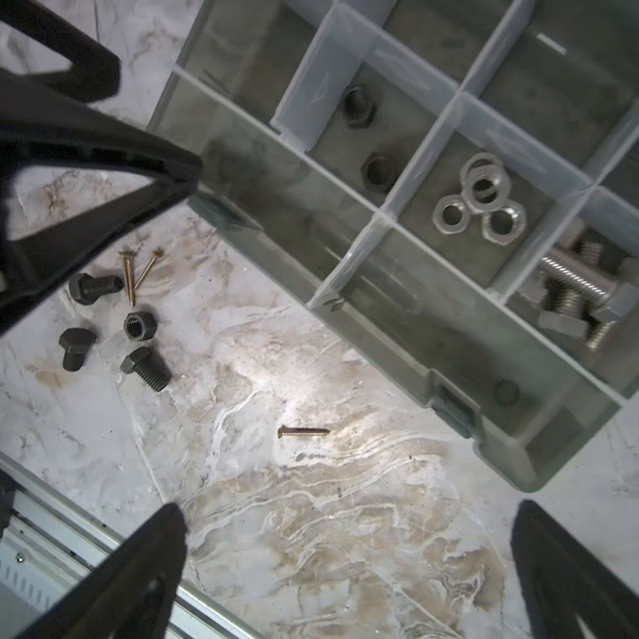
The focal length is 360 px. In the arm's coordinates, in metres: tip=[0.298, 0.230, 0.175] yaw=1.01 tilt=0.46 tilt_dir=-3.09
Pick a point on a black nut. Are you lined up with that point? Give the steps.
Black nut: at (359, 107)
Going straight down, the gripper lands at: (401, 395)
Offset right in the picture ~ -0.031 m
Offset up in the picture ~ 0.161 m
Picture right, in the arm's axes = (cos(yaw), sin(yaw)) = (cos(1.01), sin(1.01)) = (0.532, 0.847)
Picture up, in the arm's axes = (-sin(yaw), cos(yaw)) = (-0.847, 0.532)
Move = offset right * picture right + offset up * picture up = -0.031 * (0.532, 0.847) + 0.161 * (-0.847, 0.532) = (-0.153, 0.059) m
Target = tip + move = (0.298, 0.230) + (-0.153, 0.059) = (0.145, 0.289) m
Distance to move = sqrt((-0.153)**2 + 0.059**2) = 0.164 m
Lined up (within 0.02 m)? 0.164 >= 0.02, so no
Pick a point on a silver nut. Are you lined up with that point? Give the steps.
Silver nut: at (504, 224)
Going straight down, the gripper lands at: (401, 395)
Offset right in the picture ~ 0.057 m
Offset up in the picture ~ 0.090 m
Picture right, in the arm's axes = (cos(yaw), sin(yaw)) = (cos(1.01), sin(1.01)) = (0.532, 0.847)
Picture up, in the arm's axes = (-sin(yaw), cos(yaw)) = (-0.847, 0.532)
Move = offset right * picture right + offset up * picture up = 0.057 * (0.532, 0.847) + 0.090 * (-0.847, 0.532) = (-0.046, 0.096) m
Target = tip + move = (0.298, 0.230) + (-0.046, 0.096) = (0.252, 0.326) m
Distance to move = sqrt((-0.046)**2 + 0.096**2) = 0.106 m
Lined up (within 0.02 m)? 0.106 >= 0.02, so no
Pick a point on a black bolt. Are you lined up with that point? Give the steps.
Black bolt: at (89, 287)
Going straight down, the gripper lands at: (401, 395)
Offset right in the picture ~ -0.251 m
Offset up in the picture ~ 0.056 m
Picture right, in the arm's axes = (cos(yaw), sin(yaw)) = (cos(1.01), sin(1.01)) = (0.532, 0.847)
Picture up, in the arm's axes = (-sin(yaw), cos(yaw)) = (-0.847, 0.532)
Move = offset right * picture right + offset up * picture up = -0.251 * (0.532, 0.847) + 0.056 * (-0.847, 0.532) = (-0.181, -0.183) m
Target = tip + move = (0.298, 0.230) + (-0.181, -0.183) = (0.117, 0.047) m
Distance to move = sqrt((-0.181)**2 + (-0.183)**2) = 0.257 m
Lined up (within 0.02 m)? 0.257 >= 0.02, so no
